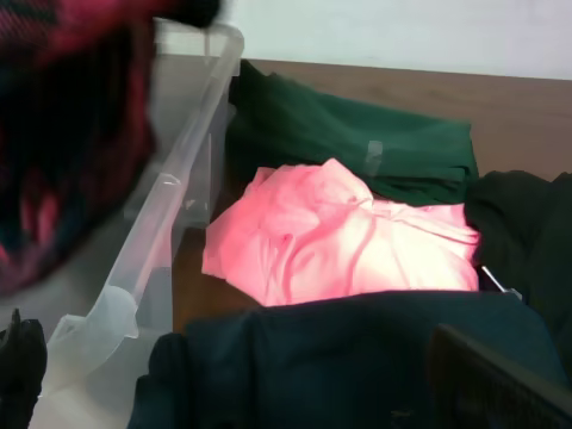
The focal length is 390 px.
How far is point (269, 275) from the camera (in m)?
0.26
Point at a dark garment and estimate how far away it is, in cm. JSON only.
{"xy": [298, 125], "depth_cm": 36.6}
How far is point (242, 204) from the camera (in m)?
0.30
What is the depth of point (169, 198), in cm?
19.2
